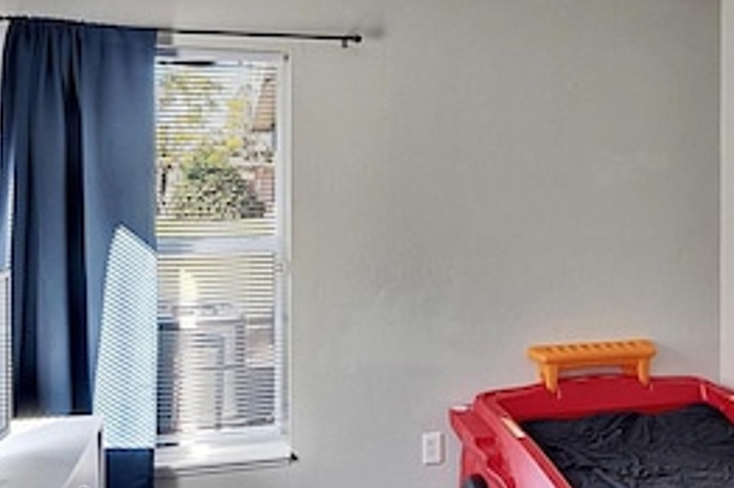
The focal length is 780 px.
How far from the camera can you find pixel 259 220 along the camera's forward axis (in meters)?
3.20

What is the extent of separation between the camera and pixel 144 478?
119 inches

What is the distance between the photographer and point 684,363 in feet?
11.3

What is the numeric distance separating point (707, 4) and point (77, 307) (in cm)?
294

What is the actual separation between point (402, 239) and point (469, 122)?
0.57m

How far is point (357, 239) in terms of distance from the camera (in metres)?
3.19

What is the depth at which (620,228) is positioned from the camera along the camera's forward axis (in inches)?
132

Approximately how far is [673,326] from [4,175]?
2758 millimetres

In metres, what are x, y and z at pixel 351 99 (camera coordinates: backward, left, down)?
(-3.14, 0.04, -0.58)

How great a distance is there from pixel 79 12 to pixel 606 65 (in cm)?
213

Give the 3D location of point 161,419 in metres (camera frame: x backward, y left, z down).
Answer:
(-3.19, 0.76, 0.67)

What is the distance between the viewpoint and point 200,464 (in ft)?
10.3

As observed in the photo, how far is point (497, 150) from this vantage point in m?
3.26

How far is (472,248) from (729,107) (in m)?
1.37

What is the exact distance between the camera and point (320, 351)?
126 inches

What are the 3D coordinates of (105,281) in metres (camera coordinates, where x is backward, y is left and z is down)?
(-2.99, 0.92, 0.13)

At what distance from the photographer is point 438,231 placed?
10.6ft

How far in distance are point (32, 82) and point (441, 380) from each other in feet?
6.21
